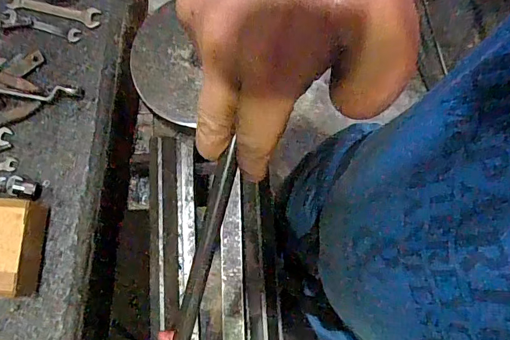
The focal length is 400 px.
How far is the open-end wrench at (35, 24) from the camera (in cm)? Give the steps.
Edges: (0, 18), (82, 35)
True span across the line of sight ~ 11.8 cm
Span in pixels = sqrt((82 - 0)**2 + (35 - 18)**2) = 84 px
Distance = focal length * true span / span in pixels = 400 * 11.8 / 84 = 56.2 cm
